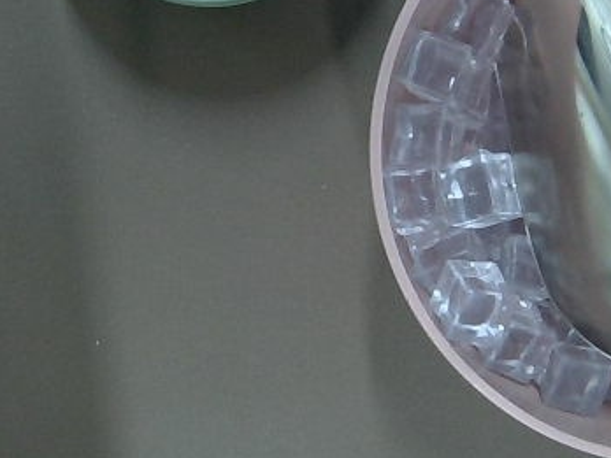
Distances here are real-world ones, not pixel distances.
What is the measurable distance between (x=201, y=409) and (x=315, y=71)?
0.152m

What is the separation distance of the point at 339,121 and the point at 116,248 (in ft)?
0.355

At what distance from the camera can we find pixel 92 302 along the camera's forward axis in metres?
0.338

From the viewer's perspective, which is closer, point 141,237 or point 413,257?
point 413,257

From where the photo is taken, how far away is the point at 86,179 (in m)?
0.339

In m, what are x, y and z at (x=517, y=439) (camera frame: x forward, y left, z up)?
(0.350, -0.091, -0.091)

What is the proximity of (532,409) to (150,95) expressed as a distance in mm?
196

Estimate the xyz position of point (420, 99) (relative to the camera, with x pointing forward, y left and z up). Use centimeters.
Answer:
(28.7, -4.0, 4.5)

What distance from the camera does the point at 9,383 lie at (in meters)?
0.335

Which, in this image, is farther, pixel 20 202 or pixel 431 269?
pixel 20 202

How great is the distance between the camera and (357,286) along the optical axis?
346 mm

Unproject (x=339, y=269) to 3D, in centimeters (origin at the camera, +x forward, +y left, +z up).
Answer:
(34.6, -1.5, -1.7)

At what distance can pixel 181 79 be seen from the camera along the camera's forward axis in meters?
0.342

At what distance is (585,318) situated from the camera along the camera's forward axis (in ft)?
0.882

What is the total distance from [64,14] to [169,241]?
0.104 meters

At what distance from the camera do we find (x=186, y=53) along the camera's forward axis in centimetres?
34.3

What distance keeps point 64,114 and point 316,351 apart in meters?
0.146

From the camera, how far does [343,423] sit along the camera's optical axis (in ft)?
1.131

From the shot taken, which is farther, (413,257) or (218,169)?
(218,169)

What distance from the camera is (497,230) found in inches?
11.40

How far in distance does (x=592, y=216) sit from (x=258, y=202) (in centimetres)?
13.7
